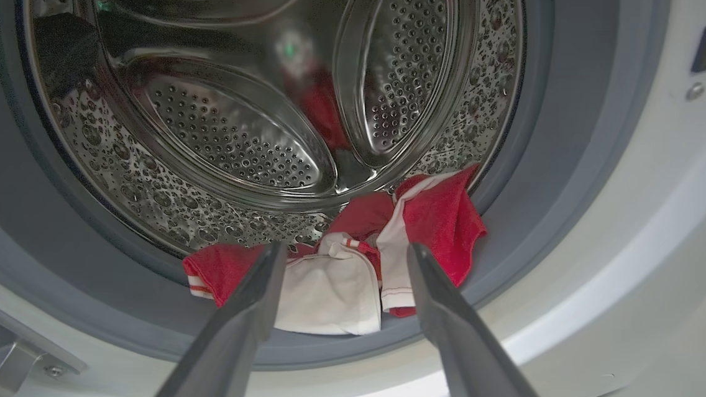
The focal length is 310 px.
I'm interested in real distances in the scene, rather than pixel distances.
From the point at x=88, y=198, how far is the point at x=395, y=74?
0.389 m
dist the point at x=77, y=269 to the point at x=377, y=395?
0.233 m
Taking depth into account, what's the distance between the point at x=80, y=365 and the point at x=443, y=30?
0.487 m
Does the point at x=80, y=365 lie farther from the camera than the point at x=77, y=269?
yes
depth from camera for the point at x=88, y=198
0.171 m
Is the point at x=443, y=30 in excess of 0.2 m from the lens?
yes
